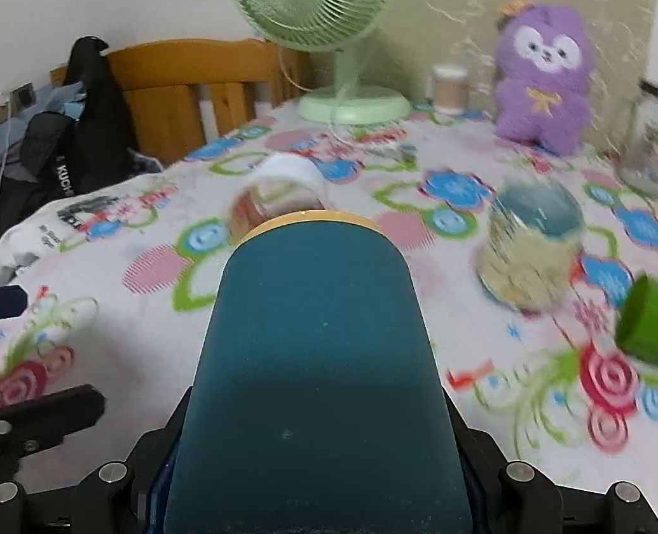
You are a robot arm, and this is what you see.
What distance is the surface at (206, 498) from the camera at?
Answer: 63 mm.
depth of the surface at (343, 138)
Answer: 481 mm.
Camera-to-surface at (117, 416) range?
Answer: 189 mm.
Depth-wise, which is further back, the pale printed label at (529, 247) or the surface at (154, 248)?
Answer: The surface at (154, 248).
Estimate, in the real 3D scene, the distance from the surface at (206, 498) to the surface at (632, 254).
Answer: 383 mm.
